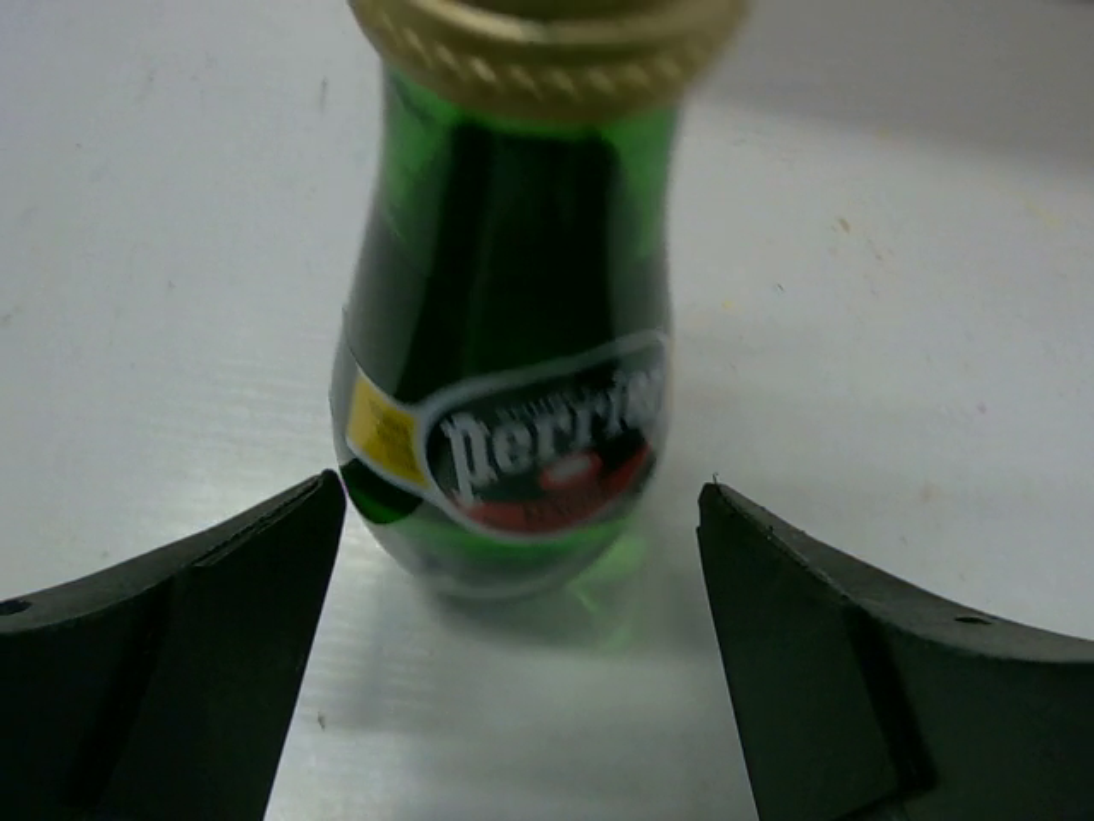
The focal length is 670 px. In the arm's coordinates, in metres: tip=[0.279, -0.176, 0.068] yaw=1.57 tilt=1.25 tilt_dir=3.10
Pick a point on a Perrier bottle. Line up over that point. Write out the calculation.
Perrier bottle: at (499, 392)
Going straight down, the gripper lands at: (517, 494)
Gap right in the image ≈ -0.008 m
Gap up in the image ≈ -0.006 m (measured parallel to the ground, though from here the point appears above the landing spot)
Image right, in the arm's axes = (cos(yaw), sin(yaw)) = (cos(1.57), sin(1.57)) = (0.001, 1.000)
Image up, in the arm's axes = (-sin(yaw), cos(yaw)) = (-1.000, 0.001)
Move = gap right × image right + gap up × image up = -0.008 × (0.001, 1.000) + (-0.006) × (-1.000, 0.001) = (0.006, -0.008) m
Target = tip + move = (0.279, -0.176) + (0.006, -0.008) = (0.285, -0.184) m
Distance to move = √(0.006² + (-0.008)²) = 0.010 m
Lined up to begin with (within 0.02 m)? 0.010 < 0.02, so yes
